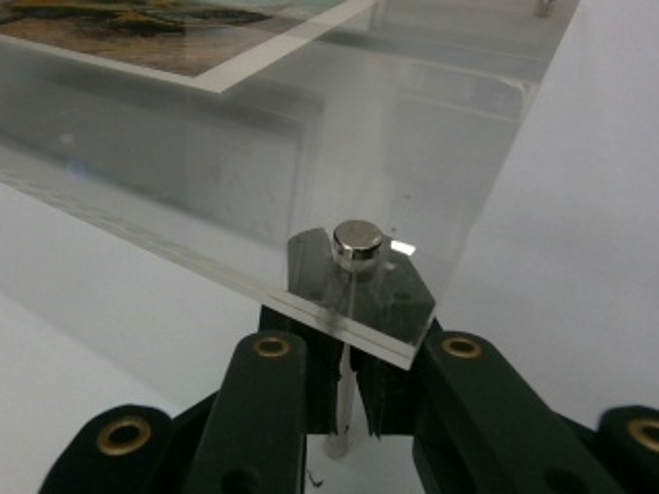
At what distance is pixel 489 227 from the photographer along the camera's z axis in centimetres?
15.3

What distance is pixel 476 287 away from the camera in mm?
141

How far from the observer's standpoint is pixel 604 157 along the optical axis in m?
0.170

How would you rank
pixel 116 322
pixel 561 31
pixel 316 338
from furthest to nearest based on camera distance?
pixel 561 31
pixel 116 322
pixel 316 338

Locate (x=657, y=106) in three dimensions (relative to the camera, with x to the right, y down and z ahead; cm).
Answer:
(12.9, -5.6, 18.4)

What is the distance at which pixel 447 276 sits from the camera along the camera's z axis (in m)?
0.136

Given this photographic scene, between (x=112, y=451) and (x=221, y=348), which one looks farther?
(x=221, y=348)

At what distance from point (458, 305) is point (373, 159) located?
63mm

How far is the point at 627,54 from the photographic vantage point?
0.206 metres

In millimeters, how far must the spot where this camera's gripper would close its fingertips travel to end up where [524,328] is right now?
60

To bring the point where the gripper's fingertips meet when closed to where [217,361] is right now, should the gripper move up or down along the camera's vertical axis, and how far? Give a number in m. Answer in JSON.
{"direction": "down", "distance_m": 0.028}

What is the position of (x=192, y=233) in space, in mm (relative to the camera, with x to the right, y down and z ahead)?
(-44, -4, 142)

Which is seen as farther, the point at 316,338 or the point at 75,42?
the point at 75,42

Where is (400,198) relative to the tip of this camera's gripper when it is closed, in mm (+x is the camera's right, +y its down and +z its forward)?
(23, -23, 41)

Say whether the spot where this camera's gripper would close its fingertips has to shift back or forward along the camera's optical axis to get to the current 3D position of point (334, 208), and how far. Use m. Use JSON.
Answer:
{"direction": "forward", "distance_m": 0.039}

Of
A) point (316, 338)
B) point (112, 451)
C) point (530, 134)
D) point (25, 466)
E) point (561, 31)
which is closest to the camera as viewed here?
point (112, 451)

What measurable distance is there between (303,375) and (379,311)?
0.059 ft

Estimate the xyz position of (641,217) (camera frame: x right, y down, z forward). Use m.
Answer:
(0.102, -0.010, 0.153)

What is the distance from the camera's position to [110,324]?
141 mm

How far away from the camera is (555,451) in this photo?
0.164ft

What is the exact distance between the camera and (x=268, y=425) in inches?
2.07

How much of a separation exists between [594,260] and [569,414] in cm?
5.2

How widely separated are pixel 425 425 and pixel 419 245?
74 mm

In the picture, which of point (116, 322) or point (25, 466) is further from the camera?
point (116, 322)

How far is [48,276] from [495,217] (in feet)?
0.521

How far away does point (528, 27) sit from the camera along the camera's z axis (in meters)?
0.221

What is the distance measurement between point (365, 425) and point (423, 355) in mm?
36
